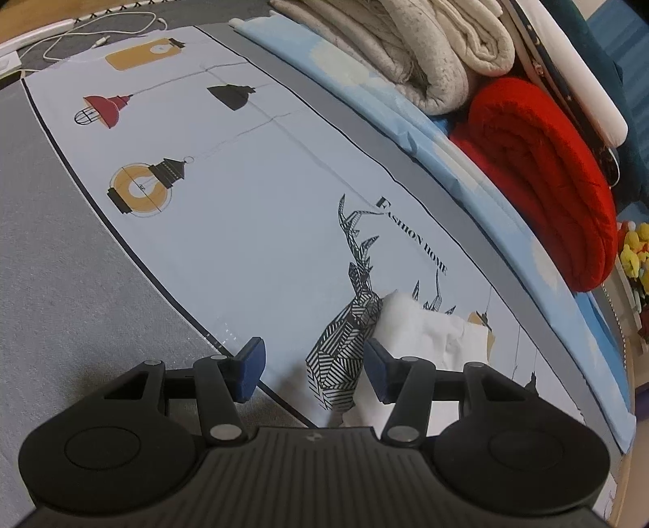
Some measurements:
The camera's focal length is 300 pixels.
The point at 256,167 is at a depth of 30.6 cm.
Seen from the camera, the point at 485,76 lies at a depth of 49.0 cm.
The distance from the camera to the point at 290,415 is 21.5 cm.
